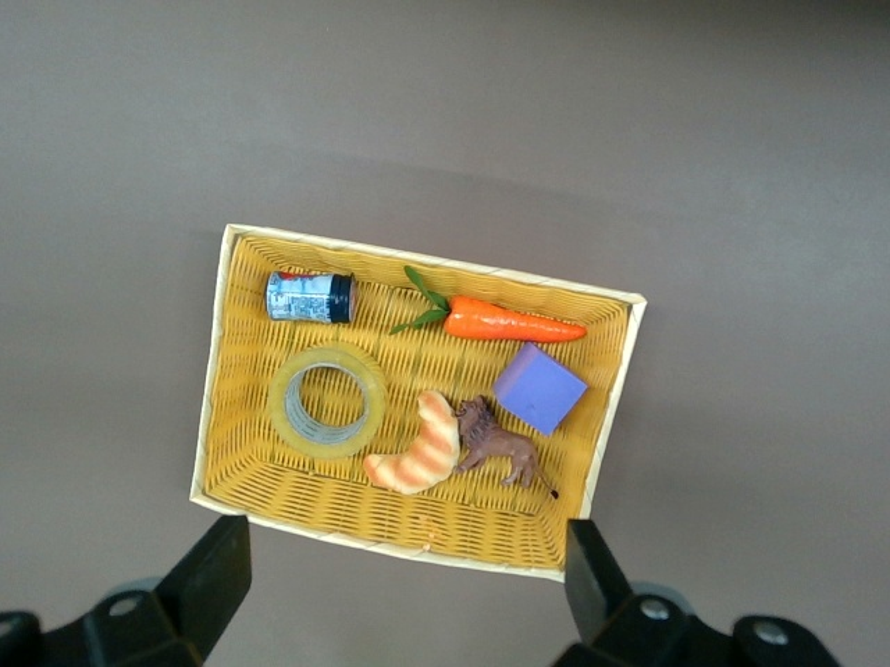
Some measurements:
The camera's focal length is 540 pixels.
Query: If each had a box made to fit it snugly and you swapped their boxes, which would rattle around loosely, the yellow basket at [470, 521] or the purple block at [536, 389]?
Result: The purple block
Query: If a cursor moved straight across the picture from left to right, would it pass the purple block at [536, 389] before the tape?
Result: No
Query: If the tape slid into the purple block at [536, 389], which way would the purple block at [536, 389] get knocked from the camera's view, left or right?
Result: Right
Query: Should the robot plan a wider path for the tape than for the yellow basket at [470, 521]?
Result: No
